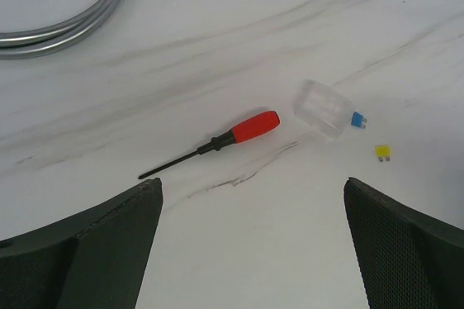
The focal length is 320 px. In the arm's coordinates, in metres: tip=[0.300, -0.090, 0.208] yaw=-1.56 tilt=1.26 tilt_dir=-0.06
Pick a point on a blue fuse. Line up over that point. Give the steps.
Blue fuse: at (357, 119)
Where the gripper would land: (207, 231)
Gap right in the picture ≈ 0.185 m
Gap up in the picture ≈ 0.141 m
Picture right, in the arm's axes = (cos(yaw), sin(yaw)) = (cos(-1.56), sin(-1.56)) = (0.011, -1.000)
Picture up, in the arm's axes = (-sin(yaw), cos(yaw)) = (1.000, 0.011)
Move = gap right × picture right + gap up × picture up = 0.185 × (0.011, -1.000) + 0.141 × (1.000, 0.011) = (0.143, -0.183) m
Goal = tip + move = (0.300, -0.090) + (0.143, -0.183) = (0.443, -0.273) m
Distance to move = √(0.143² + (-0.183)²) = 0.232 m
Lined up to begin with (within 0.02 m)? 0.232 ≥ 0.02, so no
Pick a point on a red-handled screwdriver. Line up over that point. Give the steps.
Red-handled screwdriver: at (264, 121)
Where the gripper would land: (207, 231)
Gap right in the picture ≈ 0.057 m
Gap up in the picture ≈ 0.118 m
Picture right, in the arm's axes = (cos(yaw), sin(yaw)) = (cos(-1.56), sin(-1.56)) = (0.011, -1.000)
Picture up, in the arm's axes = (-sin(yaw), cos(yaw)) = (1.000, 0.011)
Move = gap right × picture right + gap up × picture up = 0.057 × (0.011, -1.000) + 0.118 × (1.000, 0.011) = (0.119, -0.056) m
Goal = tip + move = (0.300, -0.090) + (0.119, -0.056) = (0.419, -0.146) m
Distance to move = √(0.119² + (-0.056)²) = 0.132 m
Lined up to begin with (within 0.02 m)? 0.132 ≥ 0.02, so no
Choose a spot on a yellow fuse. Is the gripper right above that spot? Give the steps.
Yellow fuse: at (383, 149)
Where the gripper would land: (207, 231)
Gap right in the picture ≈ 0.214 m
Gap up in the picture ≈ 0.103 m
Picture right, in the arm's axes = (cos(yaw), sin(yaw)) = (cos(-1.56), sin(-1.56)) = (0.011, -1.000)
Picture up, in the arm's axes = (-sin(yaw), cos(yaw)) = (1.000, 0.011)
Move = gap right × picture right + gap up × picture up = 0.214 × (0.011, -1.000) + 0.103 × (1.000, 0.011) = (0.105, -0.213) m
Goal = tip + move = (0.300, -0.090) + (0.105, -0.213) = (0.405, -0.303) m
Distance to move = √(0.105² + (-0.213)²) = 0.237 m
Lined up (within 0.02 m)? 0.237 ≥ 0.02, so no
